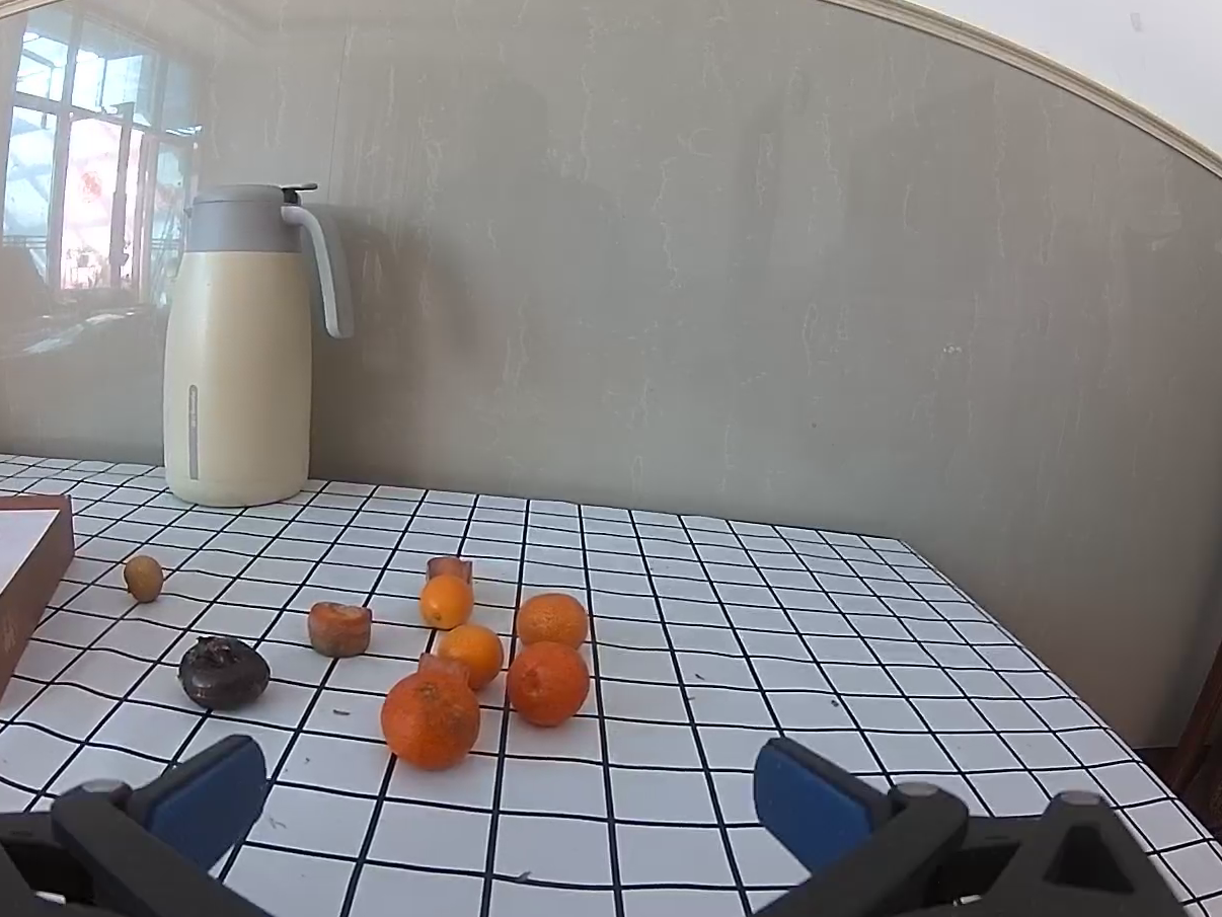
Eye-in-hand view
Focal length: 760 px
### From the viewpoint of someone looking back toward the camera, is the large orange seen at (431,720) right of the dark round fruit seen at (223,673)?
no

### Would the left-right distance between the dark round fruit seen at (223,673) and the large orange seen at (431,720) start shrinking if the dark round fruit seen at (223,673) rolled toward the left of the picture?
no

